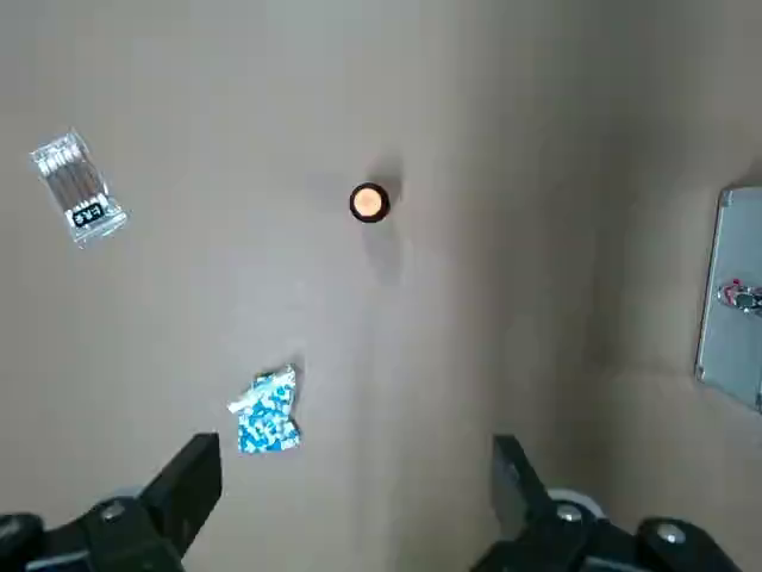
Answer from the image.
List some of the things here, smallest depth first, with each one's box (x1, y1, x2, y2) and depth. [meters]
clear plastic packet: [31, 131, 127, 248]; 0.591 m
blue and white packet: [227, 365, 300, 454]; 0.615 m

